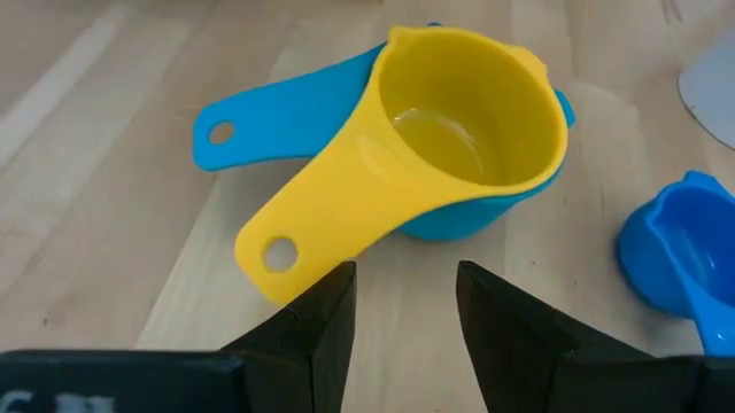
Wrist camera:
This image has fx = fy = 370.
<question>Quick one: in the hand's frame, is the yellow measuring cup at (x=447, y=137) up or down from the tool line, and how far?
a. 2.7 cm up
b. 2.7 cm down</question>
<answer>a. 2.7 cm up</answer>
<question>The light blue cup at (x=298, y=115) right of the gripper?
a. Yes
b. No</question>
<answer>b. No</answer>
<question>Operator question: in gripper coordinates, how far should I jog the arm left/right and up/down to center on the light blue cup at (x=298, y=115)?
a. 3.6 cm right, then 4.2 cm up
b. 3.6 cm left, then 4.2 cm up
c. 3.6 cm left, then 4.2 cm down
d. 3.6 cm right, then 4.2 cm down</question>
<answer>b. 3.6 cm left, then 4.2 cm up</answer>
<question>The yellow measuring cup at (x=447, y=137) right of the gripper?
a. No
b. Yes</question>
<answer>b. Yes</answer>
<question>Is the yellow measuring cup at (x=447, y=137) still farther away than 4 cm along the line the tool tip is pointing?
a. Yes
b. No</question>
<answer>a. Yes</answer>
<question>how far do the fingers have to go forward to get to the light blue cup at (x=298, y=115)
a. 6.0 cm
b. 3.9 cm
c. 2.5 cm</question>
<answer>b. 3.9 cm</answer>
